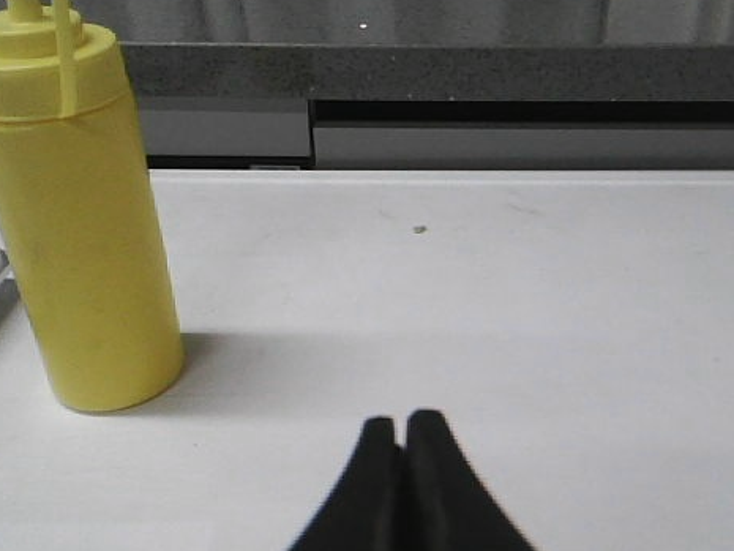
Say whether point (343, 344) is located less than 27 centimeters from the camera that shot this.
no
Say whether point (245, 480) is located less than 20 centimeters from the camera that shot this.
no
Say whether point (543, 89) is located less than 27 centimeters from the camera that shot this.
no
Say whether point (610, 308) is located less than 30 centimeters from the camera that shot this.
no
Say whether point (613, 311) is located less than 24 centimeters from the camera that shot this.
no
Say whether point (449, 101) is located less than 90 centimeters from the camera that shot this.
yes
